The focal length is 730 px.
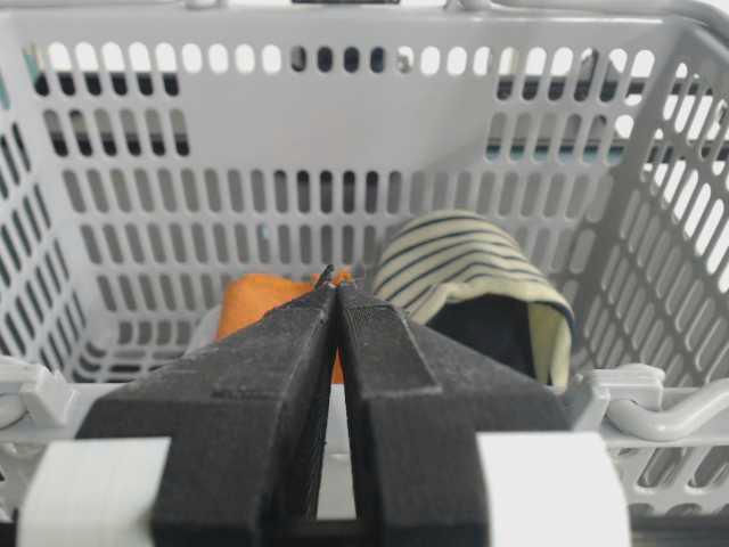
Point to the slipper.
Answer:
(478, 286)

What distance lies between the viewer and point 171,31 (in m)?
0.385
